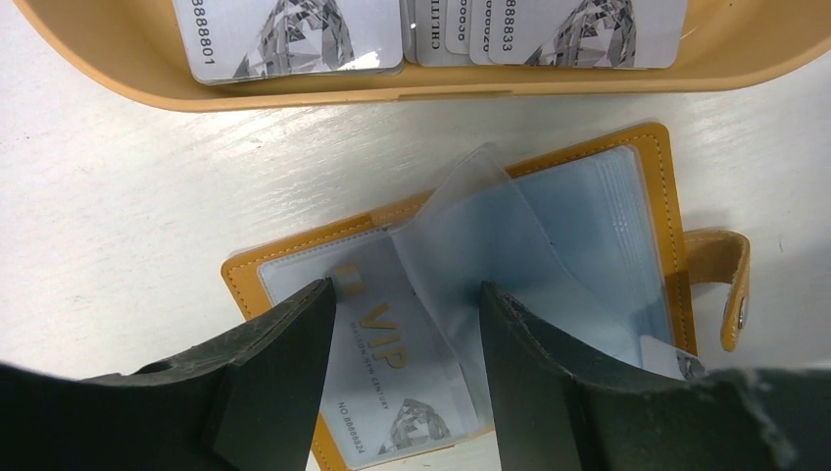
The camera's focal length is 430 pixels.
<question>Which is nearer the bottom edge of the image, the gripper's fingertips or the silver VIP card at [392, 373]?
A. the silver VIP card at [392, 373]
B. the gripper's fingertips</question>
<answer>A.</answer>
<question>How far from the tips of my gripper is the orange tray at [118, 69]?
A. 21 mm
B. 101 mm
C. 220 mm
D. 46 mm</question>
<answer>B.</answer>
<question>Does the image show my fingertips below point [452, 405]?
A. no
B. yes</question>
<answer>A.</answer>
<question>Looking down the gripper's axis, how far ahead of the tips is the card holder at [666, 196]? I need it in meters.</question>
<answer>0.020 m</answer>
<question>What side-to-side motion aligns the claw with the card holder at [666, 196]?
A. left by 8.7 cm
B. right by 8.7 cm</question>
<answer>B.</answer>
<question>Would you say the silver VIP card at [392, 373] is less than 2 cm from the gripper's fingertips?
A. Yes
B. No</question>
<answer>B.</answer>
